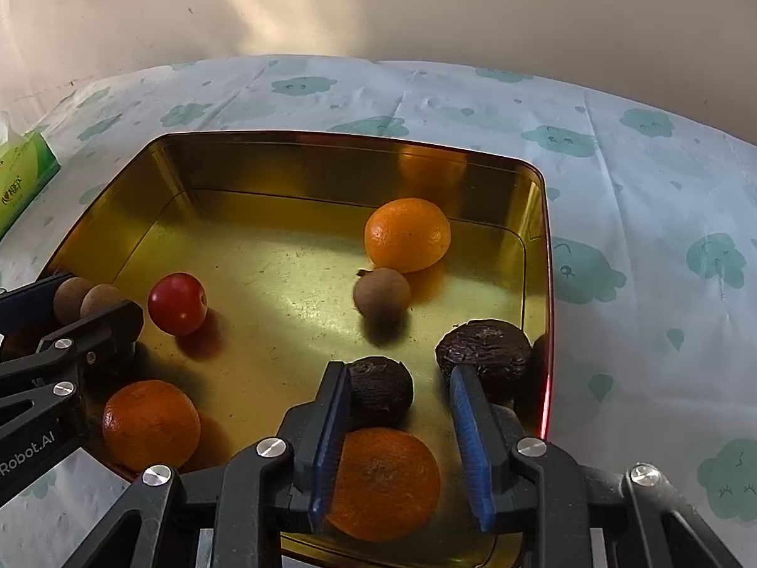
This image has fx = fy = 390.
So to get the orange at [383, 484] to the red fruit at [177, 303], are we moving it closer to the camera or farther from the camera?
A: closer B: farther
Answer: B
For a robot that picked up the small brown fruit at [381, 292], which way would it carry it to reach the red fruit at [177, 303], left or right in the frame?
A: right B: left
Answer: B
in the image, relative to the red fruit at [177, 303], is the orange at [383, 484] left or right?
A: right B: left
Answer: A
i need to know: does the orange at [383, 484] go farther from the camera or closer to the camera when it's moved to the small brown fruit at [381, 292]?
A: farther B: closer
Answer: A
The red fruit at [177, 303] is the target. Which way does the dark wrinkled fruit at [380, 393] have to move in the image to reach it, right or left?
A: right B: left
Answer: B
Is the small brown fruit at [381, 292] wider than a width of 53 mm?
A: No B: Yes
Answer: A
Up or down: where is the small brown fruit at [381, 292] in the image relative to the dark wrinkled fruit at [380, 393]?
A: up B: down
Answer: A
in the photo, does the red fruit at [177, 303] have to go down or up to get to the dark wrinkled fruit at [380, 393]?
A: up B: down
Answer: B
